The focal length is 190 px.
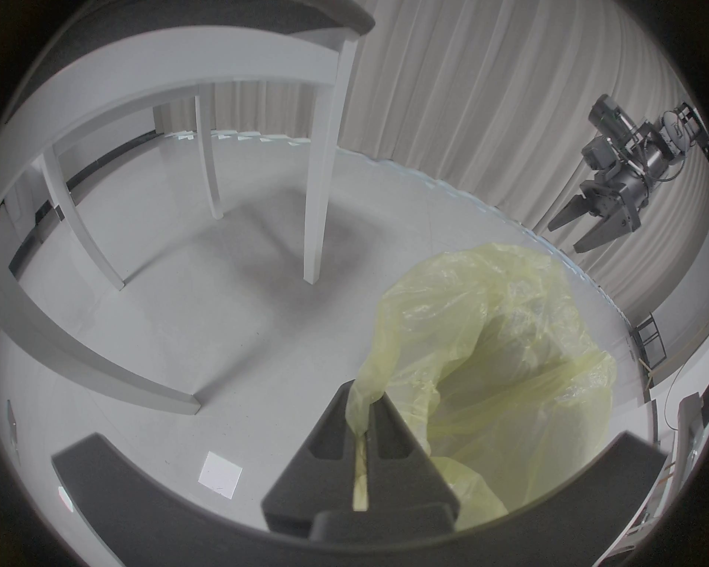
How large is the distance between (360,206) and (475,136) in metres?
0.87

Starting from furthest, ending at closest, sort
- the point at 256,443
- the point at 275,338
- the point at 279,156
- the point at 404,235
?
the point at 279,156
the point at 404,235
the point at 275,338
the point at 256,443

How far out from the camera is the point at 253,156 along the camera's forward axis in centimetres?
83.7

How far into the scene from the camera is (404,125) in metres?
0.90

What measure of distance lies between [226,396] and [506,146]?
1.55 metres

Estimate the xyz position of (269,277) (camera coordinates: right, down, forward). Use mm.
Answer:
(-186, -12, 402)

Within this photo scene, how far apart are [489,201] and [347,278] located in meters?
1.21

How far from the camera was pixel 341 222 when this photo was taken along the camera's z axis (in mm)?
583

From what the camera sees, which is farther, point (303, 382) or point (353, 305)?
point (353, 305)

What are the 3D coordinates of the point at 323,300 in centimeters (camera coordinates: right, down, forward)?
(-6.4, 3.7, 39.8)

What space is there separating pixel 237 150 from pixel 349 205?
85.1 cm

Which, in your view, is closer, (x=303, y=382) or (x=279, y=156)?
(x=303, y=382)

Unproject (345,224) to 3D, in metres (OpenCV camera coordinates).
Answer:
(-0.026, -0.182, 0.580)

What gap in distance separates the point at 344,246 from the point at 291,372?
340 millimetres

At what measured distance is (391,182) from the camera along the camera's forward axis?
0.90 m

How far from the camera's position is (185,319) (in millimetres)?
299

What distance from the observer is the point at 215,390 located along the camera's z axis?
0.25 m

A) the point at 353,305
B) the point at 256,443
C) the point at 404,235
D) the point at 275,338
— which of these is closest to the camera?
the point at 256,443

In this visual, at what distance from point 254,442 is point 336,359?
0.19 meters

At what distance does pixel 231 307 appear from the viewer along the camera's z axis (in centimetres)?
34.0

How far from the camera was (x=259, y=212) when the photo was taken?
1.754 ft

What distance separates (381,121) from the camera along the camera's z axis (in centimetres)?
88.2

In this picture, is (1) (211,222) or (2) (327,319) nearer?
(2) (327,319)
